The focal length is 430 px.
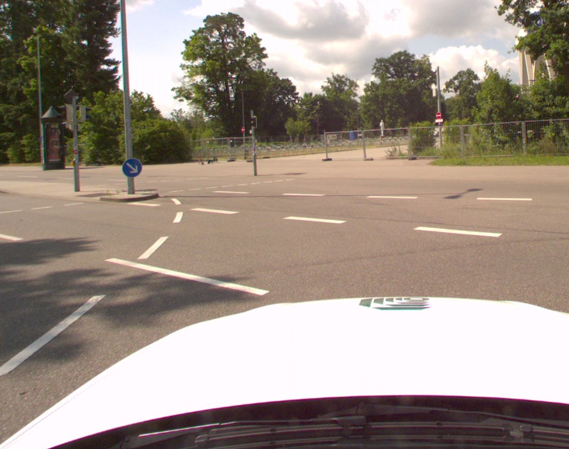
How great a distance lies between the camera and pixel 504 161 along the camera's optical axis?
19206 millimetres

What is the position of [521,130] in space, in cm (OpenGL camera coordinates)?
(1248, 462, -2018)

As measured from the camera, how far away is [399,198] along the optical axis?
36.5 feet

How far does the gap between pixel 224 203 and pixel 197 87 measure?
55.8 meters

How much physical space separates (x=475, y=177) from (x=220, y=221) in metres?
10.0

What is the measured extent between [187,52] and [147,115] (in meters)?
28.5

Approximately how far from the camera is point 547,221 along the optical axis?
6.76 meters

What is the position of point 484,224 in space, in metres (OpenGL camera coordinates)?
(3.42, -0.07, -6.95)

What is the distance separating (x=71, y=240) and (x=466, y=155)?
19.3 metres

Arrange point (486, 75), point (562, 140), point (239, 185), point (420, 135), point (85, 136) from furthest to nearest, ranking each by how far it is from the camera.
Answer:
point (85, 136), point (420, 135), point (486, 75), point (562, 140), point (239, 185)

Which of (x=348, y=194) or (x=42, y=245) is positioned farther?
(x=348, y=194)

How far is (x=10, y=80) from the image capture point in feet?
193

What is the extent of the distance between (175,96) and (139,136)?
105 ft

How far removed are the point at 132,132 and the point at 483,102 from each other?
30.8 meters

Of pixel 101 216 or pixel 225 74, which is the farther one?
pixel 225 74

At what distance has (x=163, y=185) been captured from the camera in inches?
778

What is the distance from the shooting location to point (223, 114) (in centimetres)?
7032

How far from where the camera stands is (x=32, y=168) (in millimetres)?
50341

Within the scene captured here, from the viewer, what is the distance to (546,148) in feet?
64.7

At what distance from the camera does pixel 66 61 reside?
5389 cm

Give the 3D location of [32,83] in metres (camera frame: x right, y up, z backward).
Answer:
(-28.15, 16.56, -55.58)

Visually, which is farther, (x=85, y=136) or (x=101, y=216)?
(x=85, y=136)

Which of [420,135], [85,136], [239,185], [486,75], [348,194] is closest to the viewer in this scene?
[348,194]
